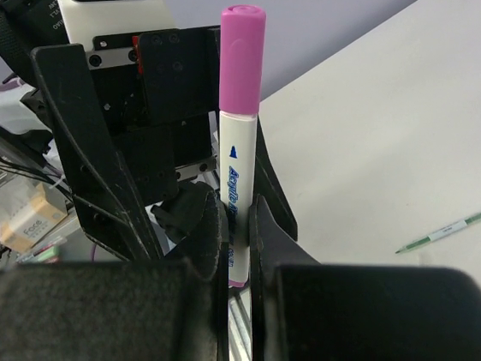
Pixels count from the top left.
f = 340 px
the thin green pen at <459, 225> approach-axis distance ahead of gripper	12.6 centimetres.
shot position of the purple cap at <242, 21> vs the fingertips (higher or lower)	Higher.
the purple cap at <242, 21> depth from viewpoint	9.0 centimetres.
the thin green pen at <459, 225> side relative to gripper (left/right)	Right.
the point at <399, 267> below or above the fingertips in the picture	Below.
